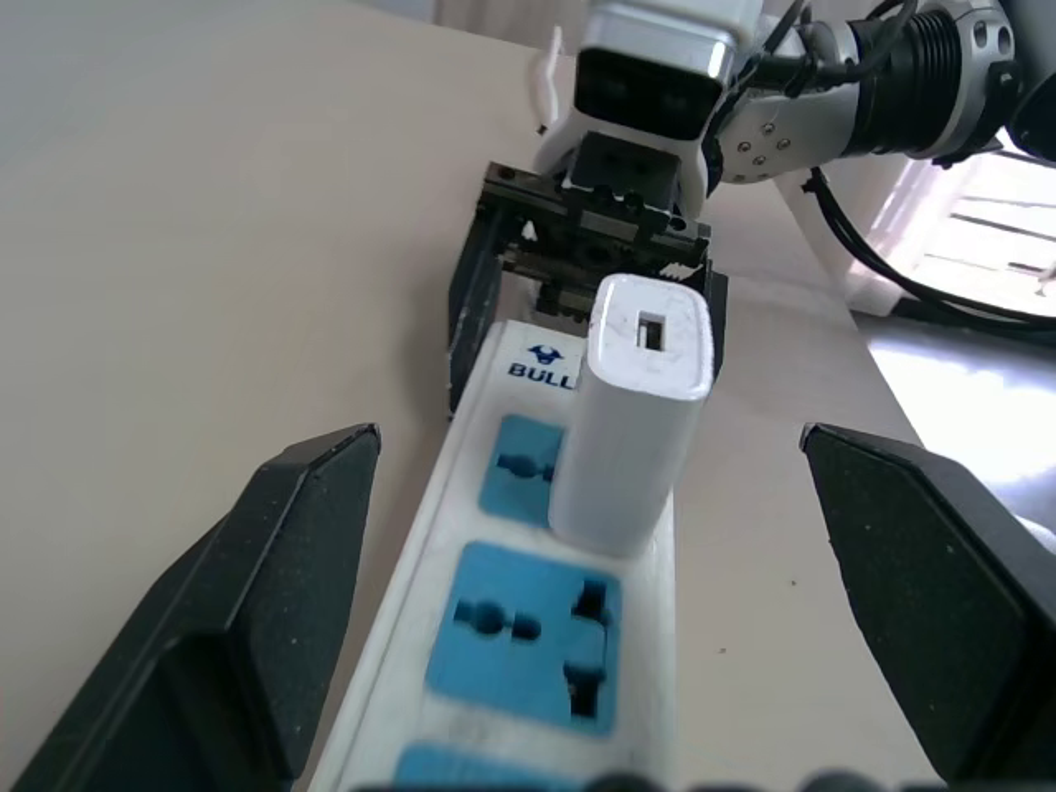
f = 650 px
Hey, can you tell me if the white charger at (647, 375) is narrower than 5.2cm? (yes/no) Answer: Yes.
In camera terms, the target is the power strip at (518, 659): what left/right, up/down and forward/back move should the white charger at (647, 375) make to get there? Answer: 2.3cm to the left / 5.1cm down / 0.1cm forward.
